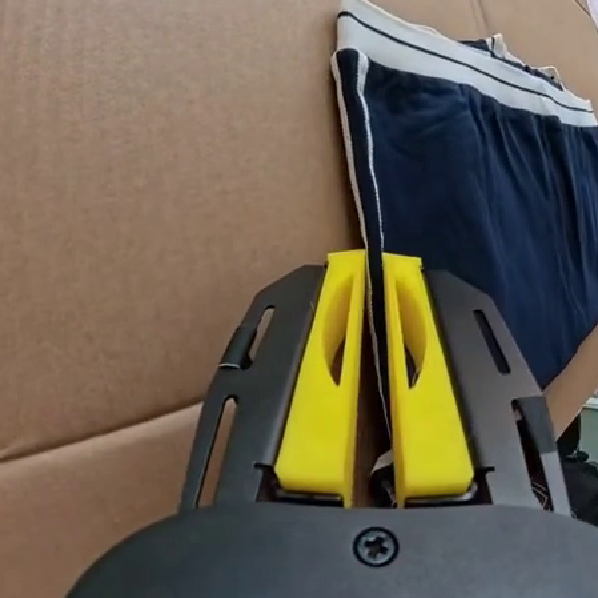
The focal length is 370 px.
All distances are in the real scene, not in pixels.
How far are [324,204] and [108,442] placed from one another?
17.9cm

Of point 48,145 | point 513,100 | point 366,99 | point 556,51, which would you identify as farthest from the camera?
point 556,51

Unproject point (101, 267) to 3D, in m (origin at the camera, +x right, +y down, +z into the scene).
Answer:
(-0.093, -0.013, 0.165)

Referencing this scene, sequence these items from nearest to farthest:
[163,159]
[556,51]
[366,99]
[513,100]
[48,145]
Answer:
[48,145] < [163,159] < [366,99] < [513,100] < [556,51]

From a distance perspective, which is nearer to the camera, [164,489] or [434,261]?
[164,489]

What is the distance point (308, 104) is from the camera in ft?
0.71

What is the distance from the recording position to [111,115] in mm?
160

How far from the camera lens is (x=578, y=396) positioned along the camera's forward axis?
50.1 centimetres

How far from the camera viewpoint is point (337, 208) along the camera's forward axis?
0.23m

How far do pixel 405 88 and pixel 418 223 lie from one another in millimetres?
101

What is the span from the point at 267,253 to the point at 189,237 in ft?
0.14

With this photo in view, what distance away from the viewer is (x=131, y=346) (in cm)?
17.4

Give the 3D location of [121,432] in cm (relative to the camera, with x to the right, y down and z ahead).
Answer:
(-8.9, 6.6, 17.2)

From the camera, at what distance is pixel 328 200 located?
0.23 meters

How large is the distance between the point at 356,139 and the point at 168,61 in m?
0.12

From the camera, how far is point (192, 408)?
19.0 centimetres

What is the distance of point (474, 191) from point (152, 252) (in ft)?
0.75

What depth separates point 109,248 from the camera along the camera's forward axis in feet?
0.55

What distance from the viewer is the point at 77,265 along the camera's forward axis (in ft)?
0.52

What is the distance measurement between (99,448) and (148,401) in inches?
1.37

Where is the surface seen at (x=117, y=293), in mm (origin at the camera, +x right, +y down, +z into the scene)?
(-86, -1, 170)

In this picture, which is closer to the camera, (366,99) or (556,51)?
(366,99)

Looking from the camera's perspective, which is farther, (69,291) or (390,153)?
(390,153)
